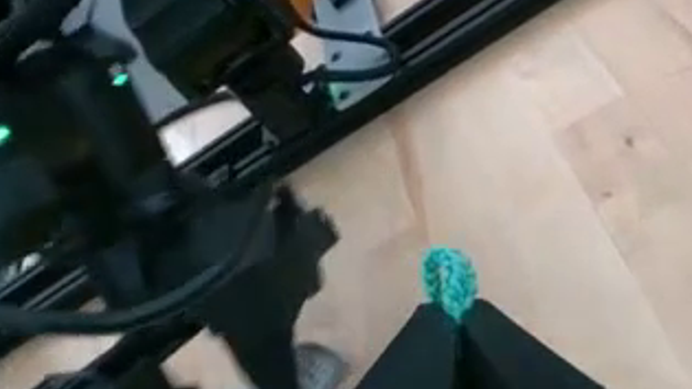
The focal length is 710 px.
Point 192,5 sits 0.443 m from the camera.
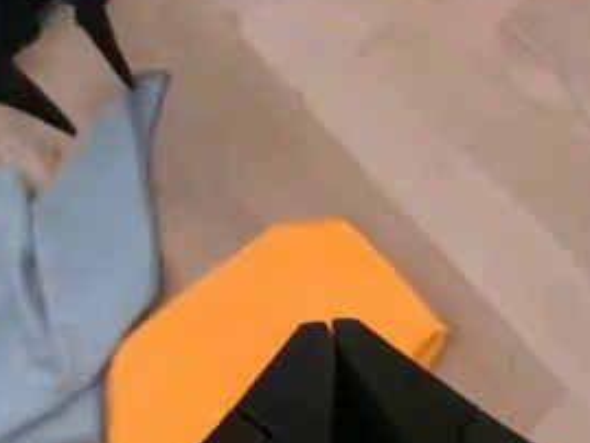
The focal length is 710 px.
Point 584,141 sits 0.377 m from the camera.
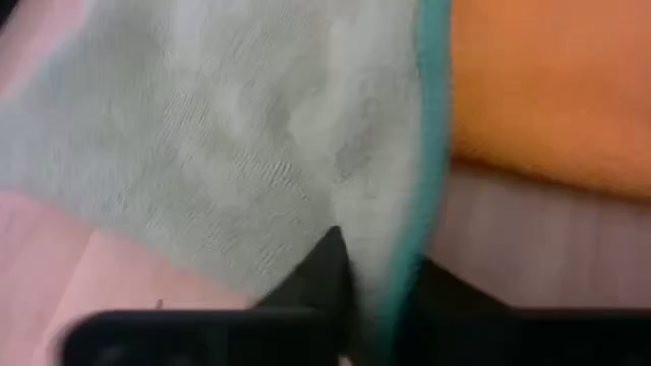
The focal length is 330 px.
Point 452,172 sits 0.105 m from the camera.
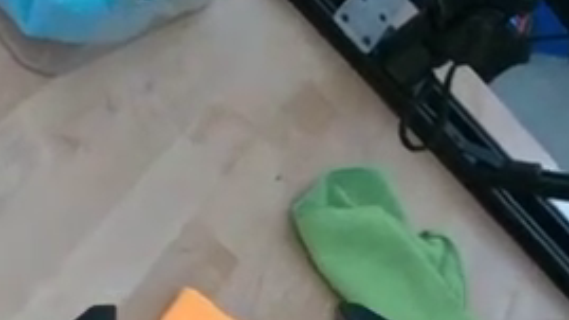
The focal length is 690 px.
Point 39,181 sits 0.426 m from the camera.
